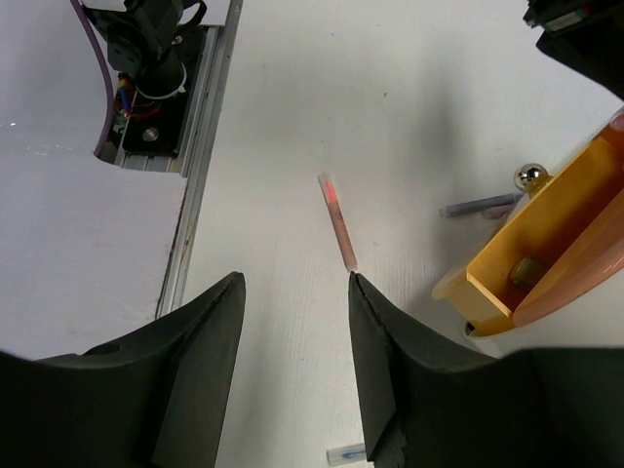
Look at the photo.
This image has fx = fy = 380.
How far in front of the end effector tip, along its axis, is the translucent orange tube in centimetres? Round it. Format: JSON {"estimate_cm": 24}
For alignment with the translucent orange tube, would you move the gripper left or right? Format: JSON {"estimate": "right"}
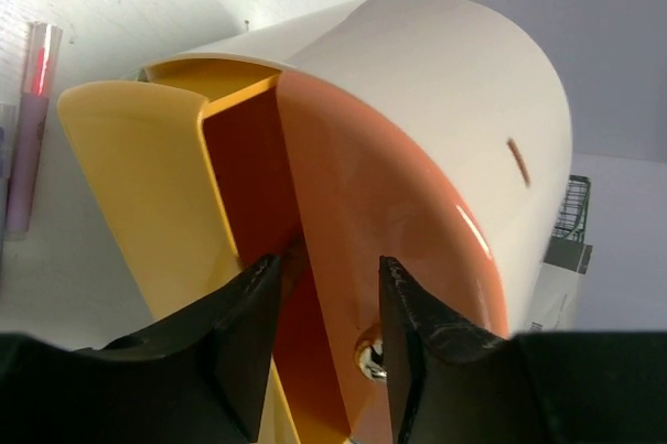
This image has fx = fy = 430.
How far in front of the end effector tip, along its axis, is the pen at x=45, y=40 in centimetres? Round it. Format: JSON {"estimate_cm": 14}
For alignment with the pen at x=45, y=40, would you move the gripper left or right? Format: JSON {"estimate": "left"}
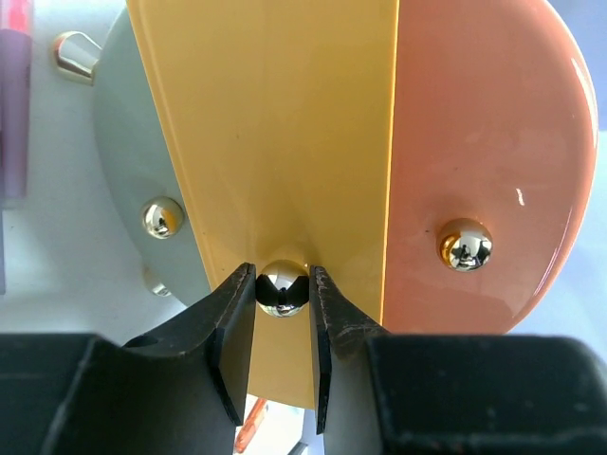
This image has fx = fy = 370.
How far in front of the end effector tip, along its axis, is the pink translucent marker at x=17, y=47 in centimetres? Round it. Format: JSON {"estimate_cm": 9}
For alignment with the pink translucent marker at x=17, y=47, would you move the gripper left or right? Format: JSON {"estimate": "left"}
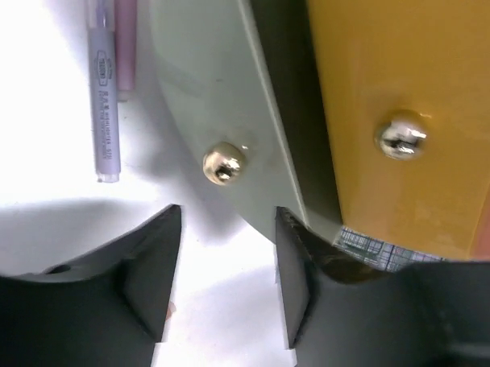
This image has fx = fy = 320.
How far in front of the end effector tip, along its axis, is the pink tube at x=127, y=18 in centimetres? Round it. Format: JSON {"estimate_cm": 9}
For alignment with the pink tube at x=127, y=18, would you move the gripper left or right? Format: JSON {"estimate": "left"}
